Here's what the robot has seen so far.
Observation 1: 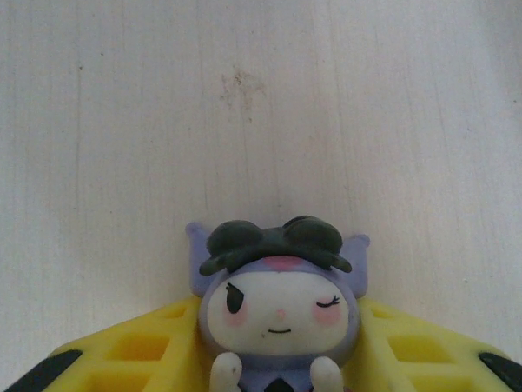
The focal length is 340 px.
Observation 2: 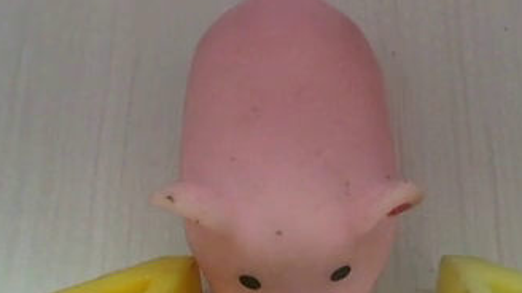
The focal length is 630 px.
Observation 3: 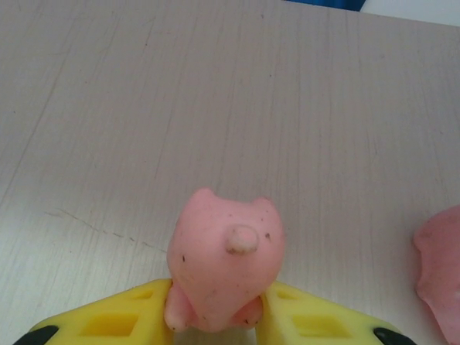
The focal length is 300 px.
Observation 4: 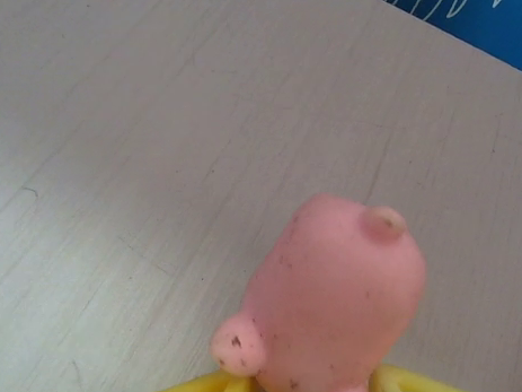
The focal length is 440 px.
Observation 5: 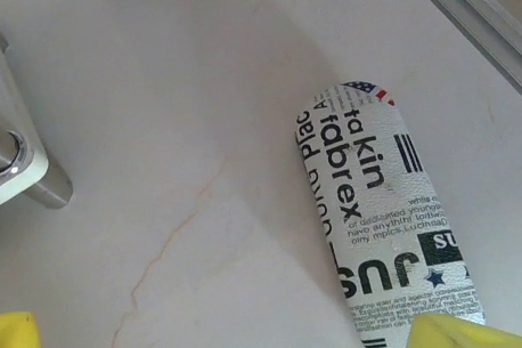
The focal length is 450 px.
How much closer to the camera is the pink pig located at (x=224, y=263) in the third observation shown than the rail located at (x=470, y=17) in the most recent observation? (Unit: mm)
244 mm
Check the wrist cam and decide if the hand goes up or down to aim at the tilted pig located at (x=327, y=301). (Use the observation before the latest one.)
up
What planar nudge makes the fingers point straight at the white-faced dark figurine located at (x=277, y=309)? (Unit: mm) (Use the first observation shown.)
left by 1 mm, then up by 25 mm
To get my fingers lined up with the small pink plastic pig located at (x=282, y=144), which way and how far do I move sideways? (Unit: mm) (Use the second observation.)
left by 5 mm
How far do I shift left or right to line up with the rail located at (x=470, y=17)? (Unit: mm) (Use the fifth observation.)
right by 172 mm
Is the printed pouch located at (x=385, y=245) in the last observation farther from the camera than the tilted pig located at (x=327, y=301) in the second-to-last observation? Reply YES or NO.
YES
